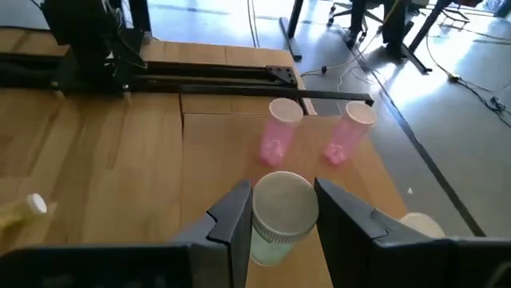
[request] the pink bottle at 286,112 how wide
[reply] Close to 2.2 centimetres.
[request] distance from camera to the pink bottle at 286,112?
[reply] It's 19.4 centimetres away.
